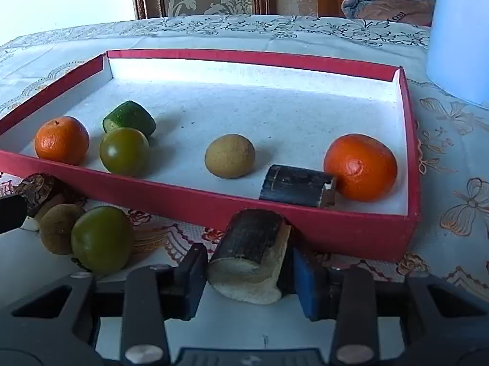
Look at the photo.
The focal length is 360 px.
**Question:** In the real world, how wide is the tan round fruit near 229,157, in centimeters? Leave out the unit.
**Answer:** 3.0

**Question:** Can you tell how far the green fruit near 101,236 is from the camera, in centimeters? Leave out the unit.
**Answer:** 16.1

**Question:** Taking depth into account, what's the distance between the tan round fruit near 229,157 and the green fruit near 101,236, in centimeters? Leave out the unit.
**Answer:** 8.9

